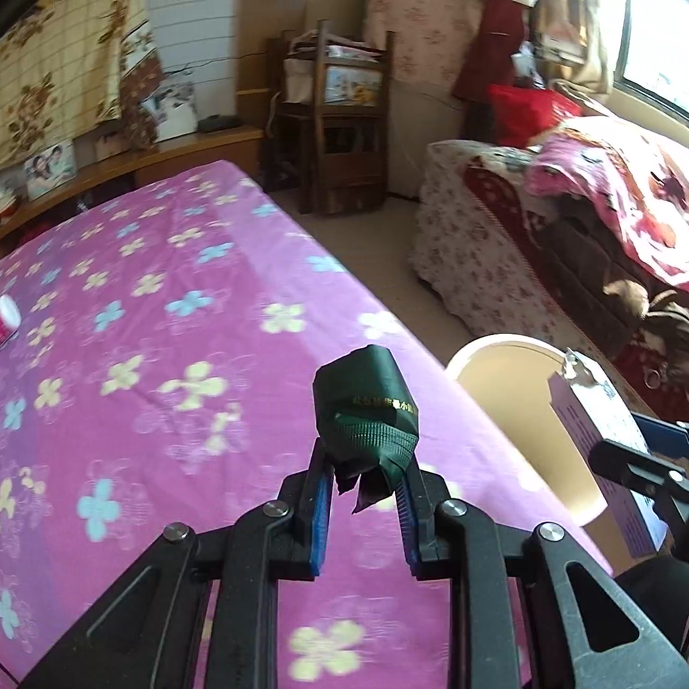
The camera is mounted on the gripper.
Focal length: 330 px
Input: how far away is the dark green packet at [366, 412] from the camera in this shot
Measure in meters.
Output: Its depth is about 0.101 meters.
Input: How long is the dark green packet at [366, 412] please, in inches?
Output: Maybe 1.9 inches.
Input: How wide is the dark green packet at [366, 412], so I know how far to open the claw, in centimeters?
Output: Around 3.2 centimeters across.
